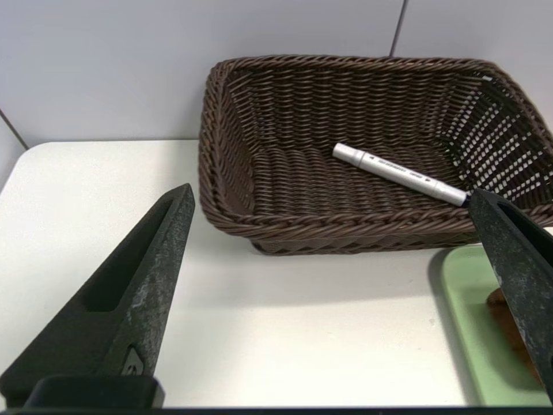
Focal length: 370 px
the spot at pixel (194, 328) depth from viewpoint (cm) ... 30.9
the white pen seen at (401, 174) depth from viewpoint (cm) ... 37.5
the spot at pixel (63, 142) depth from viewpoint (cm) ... 44.0
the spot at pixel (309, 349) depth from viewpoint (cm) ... 29.7
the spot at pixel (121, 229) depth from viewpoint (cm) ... 36.8
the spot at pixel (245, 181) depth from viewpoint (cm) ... 36.0
